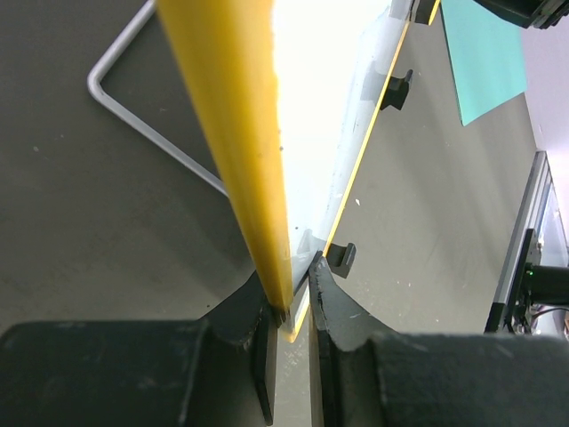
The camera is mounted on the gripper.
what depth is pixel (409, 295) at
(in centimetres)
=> 30.6 centimeters
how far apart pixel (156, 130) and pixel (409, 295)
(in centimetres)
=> 25.0 centimeters
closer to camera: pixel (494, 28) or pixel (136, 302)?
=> pixel (136, 302)
